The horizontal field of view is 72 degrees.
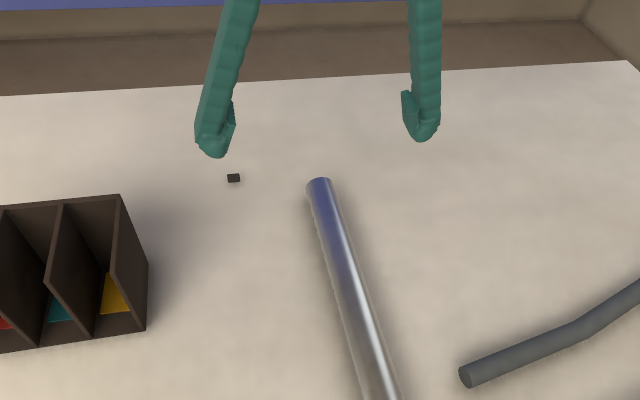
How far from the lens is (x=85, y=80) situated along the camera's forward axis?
1.988 meters

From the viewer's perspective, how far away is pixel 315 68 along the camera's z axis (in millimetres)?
2187

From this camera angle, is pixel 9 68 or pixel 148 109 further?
pixel 9 68

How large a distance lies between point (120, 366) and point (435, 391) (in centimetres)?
37.3

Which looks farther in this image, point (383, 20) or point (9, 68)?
point (383, 20)

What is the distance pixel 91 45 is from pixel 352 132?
1.890m

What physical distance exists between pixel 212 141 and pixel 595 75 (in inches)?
37.86

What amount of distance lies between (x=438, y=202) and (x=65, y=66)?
1991mm

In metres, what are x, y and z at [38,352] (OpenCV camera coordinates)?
(-0.332, 0.180, 0.524)

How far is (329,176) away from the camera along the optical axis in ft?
2.436

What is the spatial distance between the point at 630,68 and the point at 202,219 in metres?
1.032

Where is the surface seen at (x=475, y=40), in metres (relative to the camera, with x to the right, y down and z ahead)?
(0.867, -0.890, 2.481)

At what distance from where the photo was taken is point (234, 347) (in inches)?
21.50

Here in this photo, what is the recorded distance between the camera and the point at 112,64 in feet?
6.820

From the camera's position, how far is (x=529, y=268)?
0.656 m

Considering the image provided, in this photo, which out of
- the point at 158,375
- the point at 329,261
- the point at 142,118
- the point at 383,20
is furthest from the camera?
the point at 383,20

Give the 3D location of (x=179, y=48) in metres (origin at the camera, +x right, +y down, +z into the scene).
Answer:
(-0.696, -0.751, 2.205)

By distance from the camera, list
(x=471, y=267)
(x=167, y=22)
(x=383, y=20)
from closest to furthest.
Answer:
(x=471, y=267) < (x=167, y=22) < (x=383, y=20)

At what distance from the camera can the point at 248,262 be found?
625 millimetres

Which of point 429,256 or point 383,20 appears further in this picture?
point 383,20

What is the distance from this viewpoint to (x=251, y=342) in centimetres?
55.2

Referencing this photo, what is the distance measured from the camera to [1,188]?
67.3 cm

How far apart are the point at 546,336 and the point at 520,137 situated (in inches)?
16.57
